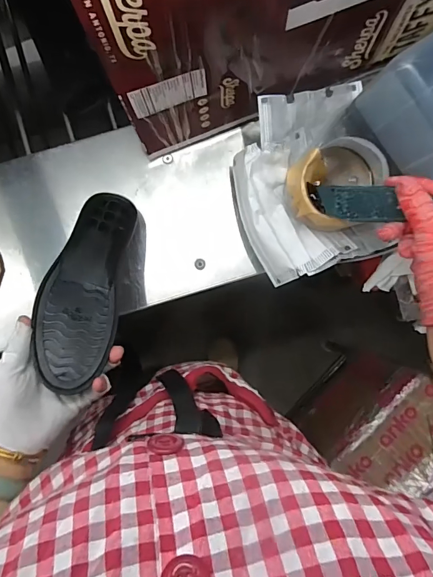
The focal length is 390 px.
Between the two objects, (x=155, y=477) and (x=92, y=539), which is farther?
(x=155, y=477)

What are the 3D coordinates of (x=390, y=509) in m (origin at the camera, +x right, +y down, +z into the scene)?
(0.093, 0.117, 0.225)

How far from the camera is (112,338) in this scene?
39.3 cm

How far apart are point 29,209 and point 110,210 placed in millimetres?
137

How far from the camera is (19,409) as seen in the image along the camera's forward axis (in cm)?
35.3

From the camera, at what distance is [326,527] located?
0.209 m

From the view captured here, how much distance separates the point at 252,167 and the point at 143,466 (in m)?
0.343

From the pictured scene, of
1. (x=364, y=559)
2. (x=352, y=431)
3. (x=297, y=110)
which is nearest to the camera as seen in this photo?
(x=364, y=559)

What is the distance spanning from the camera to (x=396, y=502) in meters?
0.240

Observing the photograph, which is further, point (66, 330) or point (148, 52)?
point (66, 330)

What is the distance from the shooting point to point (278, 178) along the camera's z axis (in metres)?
0.474

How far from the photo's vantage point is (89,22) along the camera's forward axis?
284 mm

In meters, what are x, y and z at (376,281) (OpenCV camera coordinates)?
(0.199, -0.012, 0.506)

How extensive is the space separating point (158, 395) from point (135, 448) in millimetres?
171

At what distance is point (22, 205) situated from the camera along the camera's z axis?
507 millimetres

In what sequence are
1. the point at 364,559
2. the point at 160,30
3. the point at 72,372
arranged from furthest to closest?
the point at 72,372
the point at 160,30
the point at 364,559

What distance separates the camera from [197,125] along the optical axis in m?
0.470

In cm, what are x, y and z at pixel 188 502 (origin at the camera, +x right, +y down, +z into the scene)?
(-1.7, 11.6, 22.4)

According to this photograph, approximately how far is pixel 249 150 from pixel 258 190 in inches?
1.92

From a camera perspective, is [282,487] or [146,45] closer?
[282,487]

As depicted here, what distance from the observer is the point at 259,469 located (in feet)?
0.779

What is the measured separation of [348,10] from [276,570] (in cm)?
44.4

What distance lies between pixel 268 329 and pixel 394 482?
0.573 m
